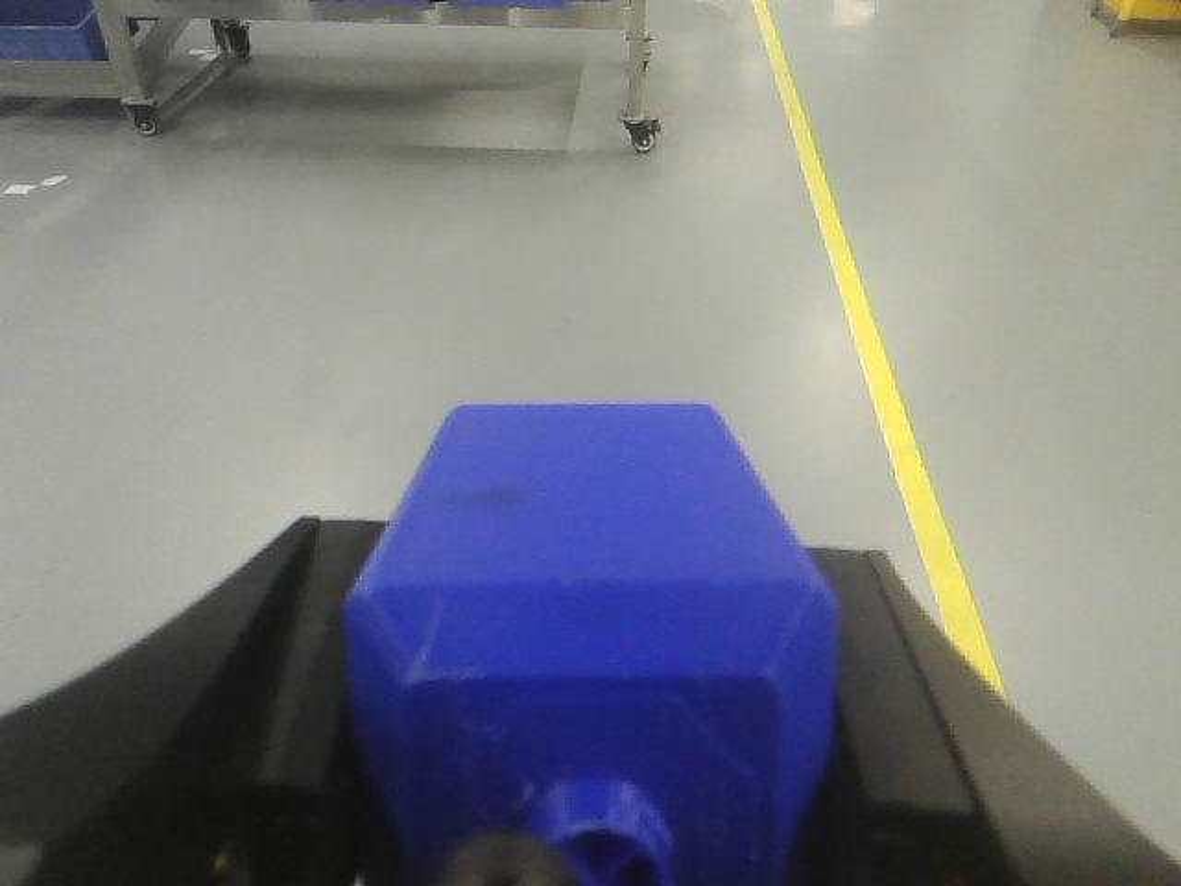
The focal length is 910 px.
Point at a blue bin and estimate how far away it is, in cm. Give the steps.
Pixel: (593, 617)
Opposite edges: (349, 645), (835, 645)
Apparent span = 835 - 349 = 486 px
Real span ≈ 4.6 cm
Depth = focal length * real span / apparent span = 910 * 4.6 / 486 = 8.6 cm
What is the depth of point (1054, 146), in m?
2.562
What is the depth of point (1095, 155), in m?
2.520
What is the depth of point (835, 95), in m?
2.866
